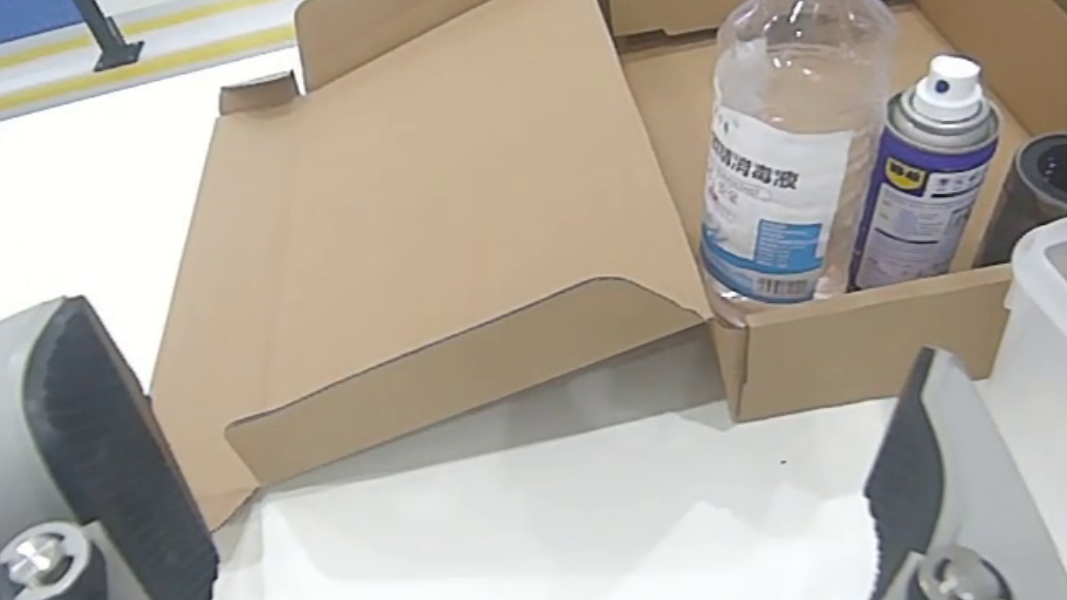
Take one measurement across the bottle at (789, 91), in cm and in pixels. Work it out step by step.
Actual span ≈ 6.1 cm
Edge pixels: (713, 85), (888, 100)
Apparent span = √((888 - 713)² + (100 - 85)²) = 176 px
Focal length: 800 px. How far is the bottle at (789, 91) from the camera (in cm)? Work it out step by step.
Distance = focal length · actual span / apparent span = 800 · 6.1 / 176 = 27.7 cm
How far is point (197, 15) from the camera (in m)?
2.444
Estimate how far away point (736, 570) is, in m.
0.296
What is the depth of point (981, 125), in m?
0.293
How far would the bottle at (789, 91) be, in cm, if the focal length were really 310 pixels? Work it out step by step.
Distance = focal length · actual span / apparent span = 310 · 6.1 / 176 = 10.7 cm
